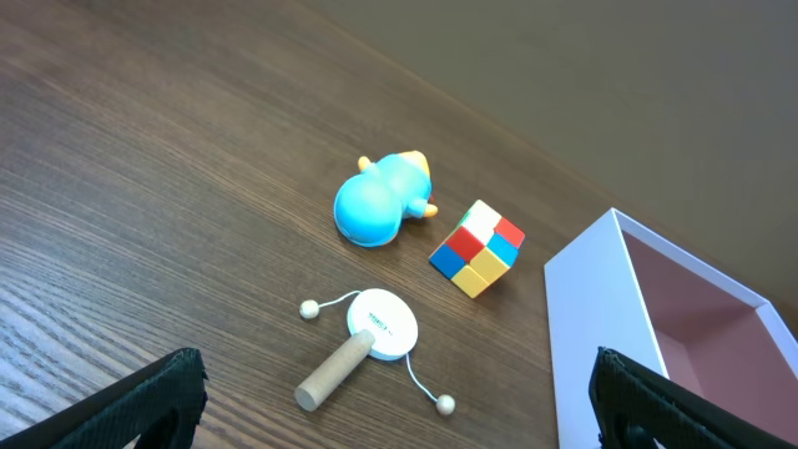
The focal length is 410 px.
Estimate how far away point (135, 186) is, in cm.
26.1
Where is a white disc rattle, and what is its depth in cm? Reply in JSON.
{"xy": [380, 318], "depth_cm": 26.9}
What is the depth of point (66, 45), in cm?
31.4
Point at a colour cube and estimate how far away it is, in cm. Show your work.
Pixel: (475, 256)
Edge pixels: (453, 282), (505, 219)
Span in the image = sqrt((505 - 453)^2 + (282 - 219)^2) = 82 px
Actual span: about 6.8 cm
Depth = focal length * actual span / span in the image = 410 * 6.8 / 82 = 34.0 cm
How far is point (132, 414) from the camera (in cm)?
7.1
